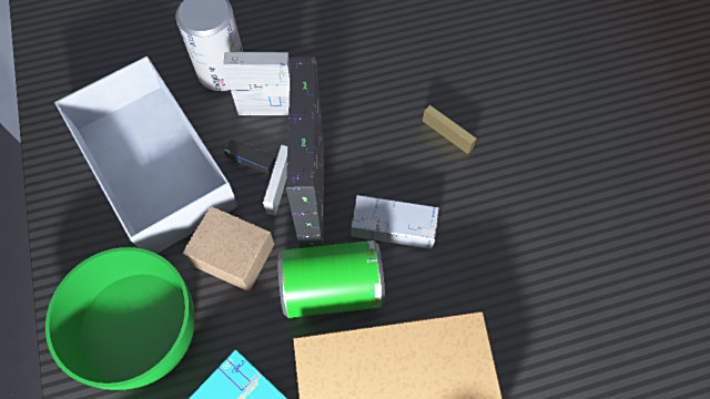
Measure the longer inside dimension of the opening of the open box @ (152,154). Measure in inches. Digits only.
8
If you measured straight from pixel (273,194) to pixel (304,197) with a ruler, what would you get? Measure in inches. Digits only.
6
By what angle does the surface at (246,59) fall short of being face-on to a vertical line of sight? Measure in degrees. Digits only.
2
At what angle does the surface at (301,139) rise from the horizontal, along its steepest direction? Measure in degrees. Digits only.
0
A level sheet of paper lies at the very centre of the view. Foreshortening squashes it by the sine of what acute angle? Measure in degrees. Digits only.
66
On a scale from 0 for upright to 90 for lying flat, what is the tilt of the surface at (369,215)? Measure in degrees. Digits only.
90
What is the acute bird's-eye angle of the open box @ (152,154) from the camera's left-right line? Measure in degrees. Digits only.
57
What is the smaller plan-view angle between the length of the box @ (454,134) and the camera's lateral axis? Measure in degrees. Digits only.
41
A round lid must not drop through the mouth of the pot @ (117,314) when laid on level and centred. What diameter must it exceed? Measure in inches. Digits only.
5
